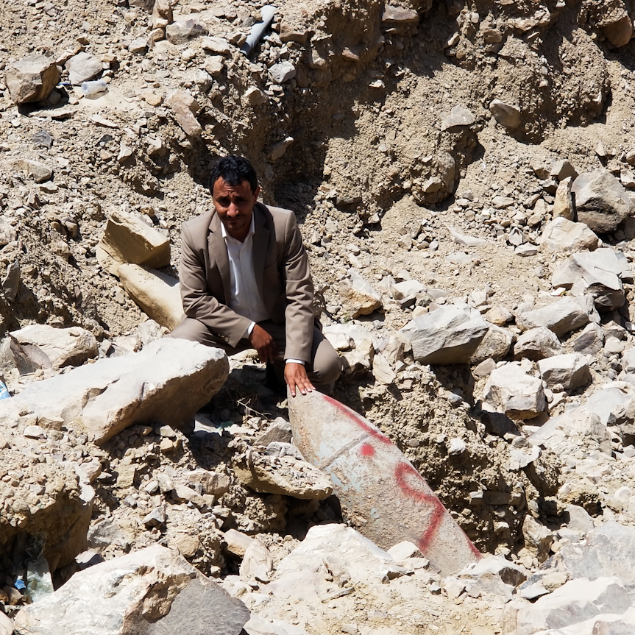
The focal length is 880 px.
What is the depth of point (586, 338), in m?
6.27
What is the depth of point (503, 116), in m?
7.69
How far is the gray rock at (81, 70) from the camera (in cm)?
630.1
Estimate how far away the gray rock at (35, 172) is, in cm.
552.0
